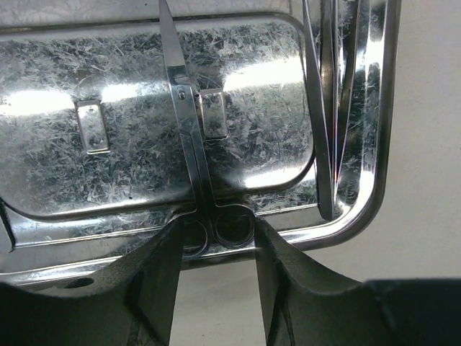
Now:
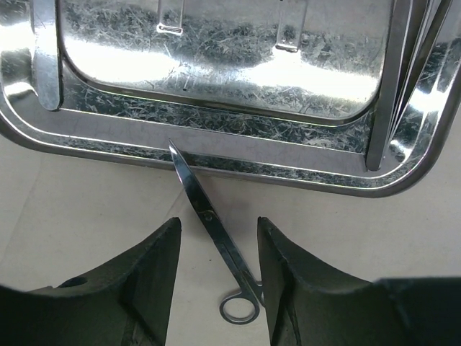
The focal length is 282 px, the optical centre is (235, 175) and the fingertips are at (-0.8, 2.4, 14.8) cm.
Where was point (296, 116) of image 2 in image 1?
[244, 191]
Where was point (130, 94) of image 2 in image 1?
[79, 216]
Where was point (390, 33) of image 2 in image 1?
[308, 98]
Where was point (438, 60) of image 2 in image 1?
[359, 109]
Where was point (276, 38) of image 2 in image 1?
[203, 131]
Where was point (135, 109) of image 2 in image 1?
[89, 227]
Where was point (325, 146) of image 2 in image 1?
[279, 208]
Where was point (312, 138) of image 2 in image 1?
[265, 205]
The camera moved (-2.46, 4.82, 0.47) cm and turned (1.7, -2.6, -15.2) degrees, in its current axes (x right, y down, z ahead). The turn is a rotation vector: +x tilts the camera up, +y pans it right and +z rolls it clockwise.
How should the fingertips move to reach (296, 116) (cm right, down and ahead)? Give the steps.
In image 1: (244, 191)
Lens distortion: small
Corrected for the turn = (244, 191) rotated by (-1.7, 2.6, 15.2) degrees = (251, 203)
Disparity in y = 203 - 116 = 87 px
Pixels from centre = 203 - 175 = 28 px
Depth = (focal length * move down - pixels from centre * move ahead) / disparity = (282 * 4.82 - 28 * 0.47) / 87 = (1359.24 - 13.16) / 87 = 1346.08 / 87 = 15.5 cm
Right of the camera = (x - centre x) * depth / focal length = (296 - 235) * 15.5 / 282 = 3.4 cm
Down from the camera = (y - centre y) * depth / focal length = (116 - 175) * 15.5 / 282 = -3.2 cm
From the fingertips = (right, down, depth) - fingertips = (3.4, -3.2, 15.5) - (-0.8, 2.4, 14.8) = (4.2, -5.6, 0.7) cm
Would the fingertips close on that exact spot? no
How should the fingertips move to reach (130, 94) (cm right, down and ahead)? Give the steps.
In image 1: (79, 216)
Lens distortion: small
Corrected for the turn = (79, 216) rotated by (-1.7, 2.6, 15.2) degrees = (89, 184)
Disparity in y = 184 - 94 = 90 px
Pixels from centre = 184 - 175 = 9 px
Depth = (focal length * move down - pixels from centre * move ahead) / disparity = (282 * 4.82 - 9 * 0.47) / 90 = (1359.24 - 4.23) / 90 = 1355.01 / 90 = 15.1 cm
Right of the camera = (x - centre x) * depth / focal length = (130 - 235) * 15.1 / 282 = -5.6 cm
Down from the camera = (y - centre y) * depth / focal length = (94 - 175) * 15.1 / 282 = -4.3 cm
From the fingertips = (right, down, depth) - fingertips = (-5.6, -4.3, 15.1) - (-0.8, 2.4, 14.8) = (-4.8, -6.7, 0.3) cm
Would the fingertips close on that exact spot? no
